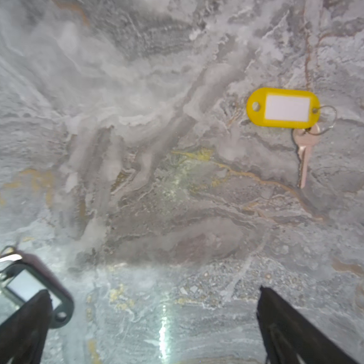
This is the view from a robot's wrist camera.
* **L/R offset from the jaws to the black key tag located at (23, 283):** left by 7.7cm
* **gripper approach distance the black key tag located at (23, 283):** 2.7cm
